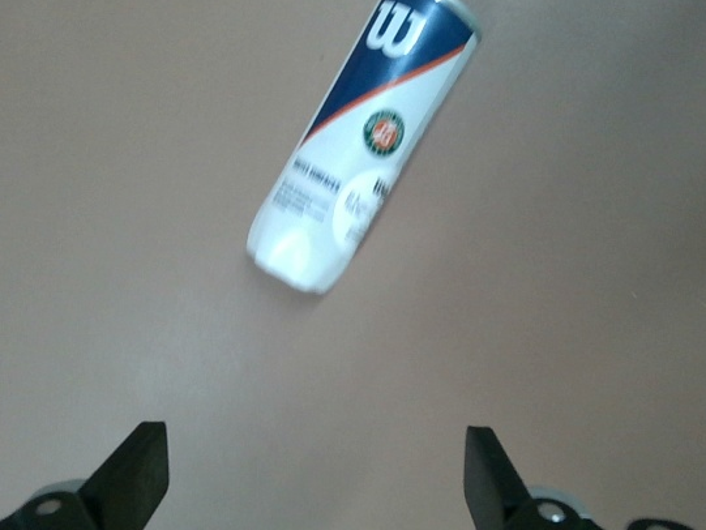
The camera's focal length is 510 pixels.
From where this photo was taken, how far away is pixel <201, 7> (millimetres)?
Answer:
~382 millimetres
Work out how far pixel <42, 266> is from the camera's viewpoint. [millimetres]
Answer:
~409 millimetres
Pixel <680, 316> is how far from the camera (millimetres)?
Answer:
~414 millimetres
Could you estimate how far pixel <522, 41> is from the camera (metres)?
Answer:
~0.387 metres
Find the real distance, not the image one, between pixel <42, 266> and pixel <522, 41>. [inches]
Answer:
~16.6 inches
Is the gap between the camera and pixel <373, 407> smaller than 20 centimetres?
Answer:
no
